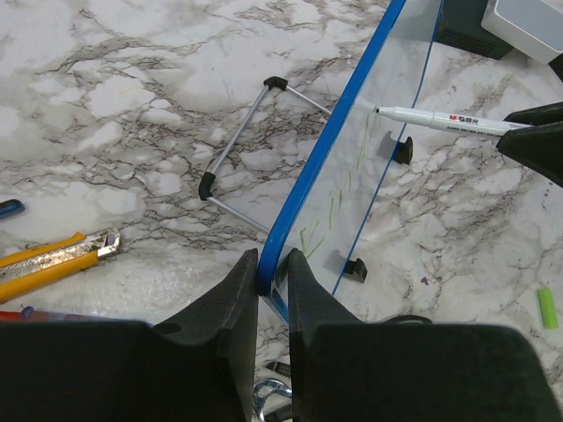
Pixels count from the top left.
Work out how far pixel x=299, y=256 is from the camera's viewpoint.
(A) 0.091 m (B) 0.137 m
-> (B) 0.137 m
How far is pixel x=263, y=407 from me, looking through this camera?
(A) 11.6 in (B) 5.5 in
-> (A) 11.6 in
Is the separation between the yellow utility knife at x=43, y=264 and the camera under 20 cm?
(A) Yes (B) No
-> (B) No
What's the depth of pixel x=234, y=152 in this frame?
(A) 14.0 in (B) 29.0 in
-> (A) 14.0 in
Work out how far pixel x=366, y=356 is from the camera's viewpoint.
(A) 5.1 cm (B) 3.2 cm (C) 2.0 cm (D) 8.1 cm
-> (B) 3.2 cm
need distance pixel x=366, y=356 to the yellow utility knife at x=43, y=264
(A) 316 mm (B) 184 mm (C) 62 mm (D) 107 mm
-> (A) 316 mm
